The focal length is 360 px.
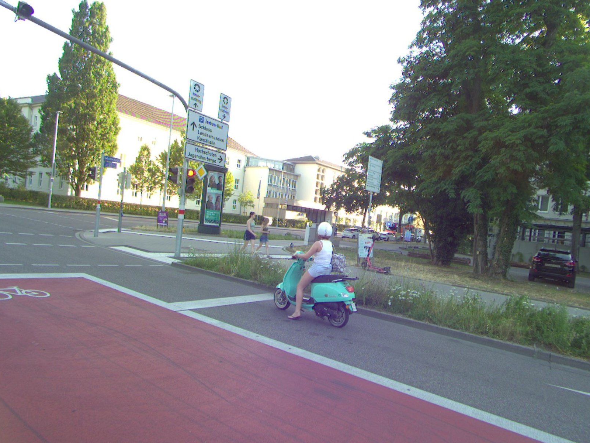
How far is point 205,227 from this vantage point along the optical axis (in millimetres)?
24362

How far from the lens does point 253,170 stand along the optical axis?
75954 millimetres

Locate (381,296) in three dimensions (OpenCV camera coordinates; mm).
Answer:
(1922, 1604, 7945)

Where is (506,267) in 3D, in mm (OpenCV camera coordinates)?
(8892, 1847, 14835)

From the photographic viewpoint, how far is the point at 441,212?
19173mm

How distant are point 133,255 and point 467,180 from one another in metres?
13.8

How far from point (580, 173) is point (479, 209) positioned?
4.15 meters

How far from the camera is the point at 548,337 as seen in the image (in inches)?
235

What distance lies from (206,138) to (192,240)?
26.4 ft

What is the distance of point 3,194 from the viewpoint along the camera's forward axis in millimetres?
37479

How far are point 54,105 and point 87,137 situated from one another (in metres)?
4.62

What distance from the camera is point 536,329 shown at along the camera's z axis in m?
6.25

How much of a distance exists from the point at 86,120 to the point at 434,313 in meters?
40.8

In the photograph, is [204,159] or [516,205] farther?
[516,205]

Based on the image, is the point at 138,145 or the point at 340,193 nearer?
the point at 340,193

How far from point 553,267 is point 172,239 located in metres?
18.3

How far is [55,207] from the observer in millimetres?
35978

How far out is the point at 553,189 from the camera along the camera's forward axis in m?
14.9

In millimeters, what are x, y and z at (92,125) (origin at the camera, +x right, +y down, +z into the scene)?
(-20628, -9348, 38437)

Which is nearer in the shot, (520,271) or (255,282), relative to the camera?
(255,282)

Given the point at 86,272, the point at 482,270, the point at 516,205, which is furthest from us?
the point at 482,270

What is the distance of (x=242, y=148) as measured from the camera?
78.9m

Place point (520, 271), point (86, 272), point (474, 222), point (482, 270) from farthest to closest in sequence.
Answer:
point (520, 271), point (474, 222), point (482, 270), point (86, 272)
